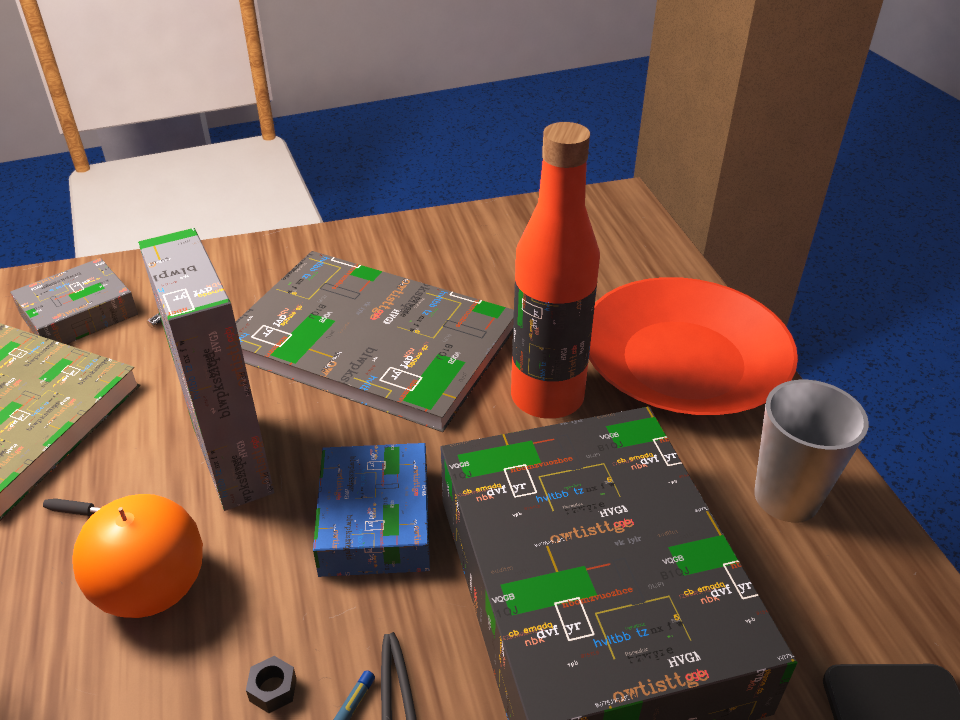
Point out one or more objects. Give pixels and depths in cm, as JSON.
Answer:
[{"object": "cup", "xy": [798, 463], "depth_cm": 58.5}, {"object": "nut", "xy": [266, 673], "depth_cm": 53.7}]

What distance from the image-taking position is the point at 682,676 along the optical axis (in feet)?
1.571

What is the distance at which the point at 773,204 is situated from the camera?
164.4cm

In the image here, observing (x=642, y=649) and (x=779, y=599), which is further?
(x=779, y=599)

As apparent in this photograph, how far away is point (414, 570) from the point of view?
0.598 metres

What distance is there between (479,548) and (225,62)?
60.05 inches

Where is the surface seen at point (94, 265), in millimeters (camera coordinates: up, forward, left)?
(86, 817, 351)

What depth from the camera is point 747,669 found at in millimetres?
482

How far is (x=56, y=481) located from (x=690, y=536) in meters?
0.454

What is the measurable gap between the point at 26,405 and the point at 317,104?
8.234 ft

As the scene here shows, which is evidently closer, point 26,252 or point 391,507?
point 391,507

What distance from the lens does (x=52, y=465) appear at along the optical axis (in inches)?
26.28

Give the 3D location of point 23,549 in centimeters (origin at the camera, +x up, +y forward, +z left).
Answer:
(-13.0, 61.2, 31.2)

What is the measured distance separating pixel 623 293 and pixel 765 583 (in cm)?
29.5

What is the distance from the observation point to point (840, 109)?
154.5cm

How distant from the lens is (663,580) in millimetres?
524

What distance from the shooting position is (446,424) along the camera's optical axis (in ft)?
2.303

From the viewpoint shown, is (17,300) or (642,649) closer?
(642,649)
